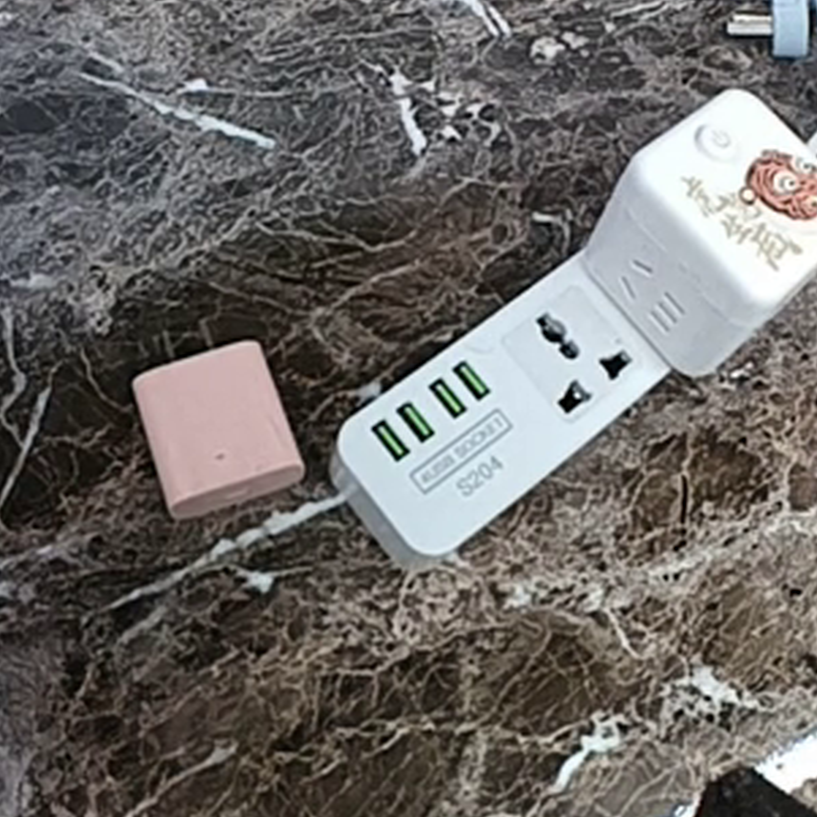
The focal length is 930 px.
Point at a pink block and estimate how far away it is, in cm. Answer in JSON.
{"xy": [223, 449], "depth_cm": 27.1}
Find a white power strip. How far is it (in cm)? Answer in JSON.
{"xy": [508, 403], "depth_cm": 27.3}
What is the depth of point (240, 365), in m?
0.282
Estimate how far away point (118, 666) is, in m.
0.271
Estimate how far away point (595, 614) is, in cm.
27.9
